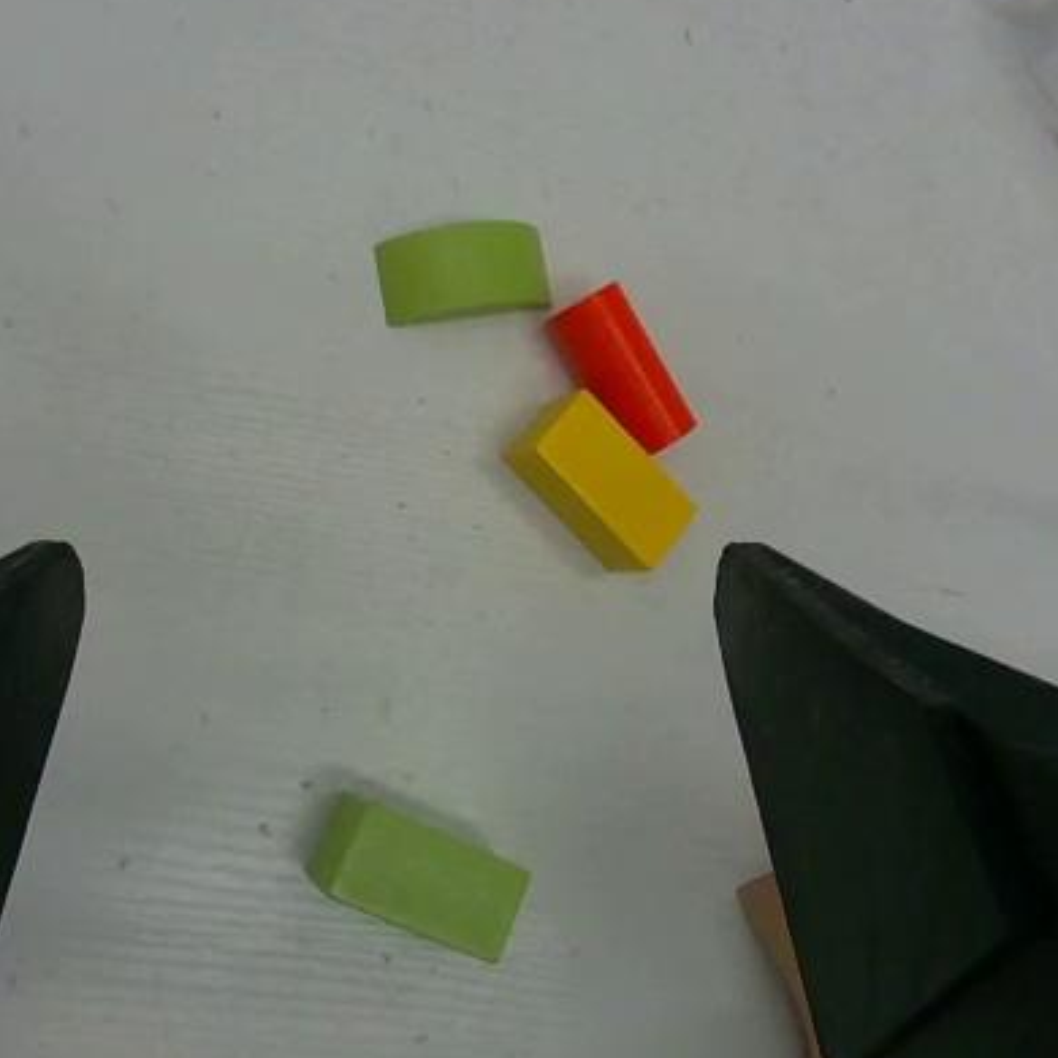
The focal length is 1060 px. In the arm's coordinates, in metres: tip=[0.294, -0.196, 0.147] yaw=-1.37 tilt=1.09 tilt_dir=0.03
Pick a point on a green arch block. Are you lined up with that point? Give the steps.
Green arch block: at (462, 272)
Where the gripper would land, going straight down: (242, 647)
Gap right in the image ≈ 0.055 m
Gap up in the image ≈ 0.106 m
Image right, in the arm's axes = (cos(yaw), sin(yaw)) = (cos(-1.37), sin(-1.37)) = (0.199, -0.980)
Image up, in the arm's axes = (-sin(yaw), cos(yaw)) = (0.980, 0.199)
Move = gap right · image right + gap up · image up = 0.055 · (0.199, -0.980) + 0.106 · (0.980, 0.199) = (0.115, -0.033) m
Goal = tip + move = (0.294, -0.196) + (0.115, -0.033) = (0.409, -0.229) m
Distance to move = √(0.115² + (-0.033)²) = 0.120 m
Lined up (within 0.02 m)? 0.120 ≥ 0.02, so no
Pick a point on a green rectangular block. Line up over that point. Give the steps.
Green rectangular block: at (419, 874)
Where the gripper would land, going straight down: (242, 647)
Gap right in the image ≈ 0.045 m
Gap up in the image ≈ -0.057 m
Image right, in the arm's axes = (cos(yaw), sin(yaw)) = (cos(-1.37), sin(-1.37)) = (0.199, -0.980)
Image up, in the arm's axes = (-sin(yaw), cos(yaw)) = (0.980, 0.199)
Move = gap right · image right + gap up · image up = 0.045 · (0.199, -0.980) + (-0.057) · (0.980, 0.199) = (-0.047, -0.055) m
Goal = tip + move = (0.294, -0.196) + (-0.047, -0.055) = (0.247, -0.251) m
Distance to move = √((-0.047)² + (-0.055)²) = 0.072 m
Lined up to begin with (within 0.02 m)? 0.072 ≥ 0.02, so no
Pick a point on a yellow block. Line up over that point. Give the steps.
Yellow block: at (600, 481)
Where the gripper would land, going straight down: (242, 647)
Gap right in the image ≈ 0.095 m
Gap up in the image ≈ 0.046 m
Image right, in the arm's axes = (cos(yaw), sin(yaw)) = (cos(-1.37), sin(-1.37)) = (0.199, -0.980)
Image up, in the arm's axes = (-sin(yaw), cos(yaw)) = (0.980, 0.199)
Move = gap right · image right + gap up · image up = 0.095 · (0.199, -0.980) + 0.046 · (0.980, 0.199) = (0.064, -0.084) m
Goal = tip + move = (0.294, -0.196) + (0.064, -0.084) = (0.358, -0.280) m
Distance to move = √(0.064² + (-0.084)²) = 0.106 m
Lined up to begin with (within 0.02 m)? 0.106 ≥ 0.02, so no
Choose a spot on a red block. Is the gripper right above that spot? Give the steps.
Red block: at (622, 364)
Where the gripper would land, going straight down: (242, 647)
Gap right in the image ≈ 0.103 m
Gap up in the image ≈ 0.082 m
Image right, in the arm's axes = (cos(yaw), sin(yaw)) = (cos(-1.37), sin(-1.37)) = (0.199, -0.980)
Image up, in the arm's axes = (-sin(yaw), cos(yaw)) = (0.980, 0.199)
Move = gap right · image right + gap up · image up = 0.103 · (0.199, -0.980) + 0.082 · (0.980, 0.199) = (0.101, -0.085) m
Goal = tip + move = (0.294, -0.196) + (0.101, -0.085) = (0.395, -0.281) m
Distance to move = √(0.101² + (-0.085)²) = 0.132 m
Lined up (within 0.02 m)? 0.132 ≥ 0.02, so no
